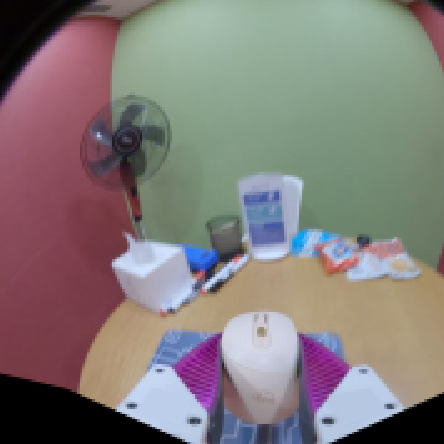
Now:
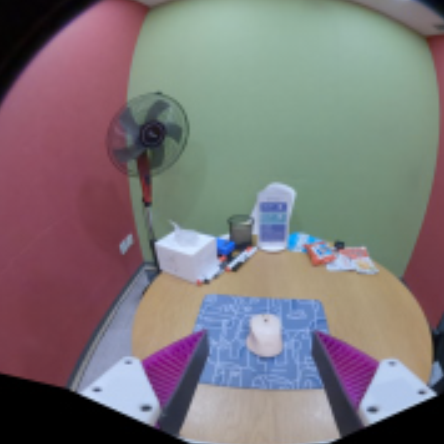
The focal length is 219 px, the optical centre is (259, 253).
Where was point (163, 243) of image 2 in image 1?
[120, 262]
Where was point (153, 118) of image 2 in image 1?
[127, 123]
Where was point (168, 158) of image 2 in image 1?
[151, 163]
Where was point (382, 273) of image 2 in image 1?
[426, 274]
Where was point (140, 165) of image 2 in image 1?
[124, 176]
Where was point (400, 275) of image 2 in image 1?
[433, 268]
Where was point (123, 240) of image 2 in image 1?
hidden
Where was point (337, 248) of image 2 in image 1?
[361, 245]
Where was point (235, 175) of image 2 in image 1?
[235, 175]
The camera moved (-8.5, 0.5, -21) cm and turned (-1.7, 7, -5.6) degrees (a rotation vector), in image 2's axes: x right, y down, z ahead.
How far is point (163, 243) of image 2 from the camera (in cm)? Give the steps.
In image 1: (120, 262)
Lens distortion: too large to triangulate
Estimated depth ≈ 58.6 cm
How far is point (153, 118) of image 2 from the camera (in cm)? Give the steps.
In image 1: (127, 123)
Lens distortion: too large to triangulate
Estimated depth ≈ 81.2 cm
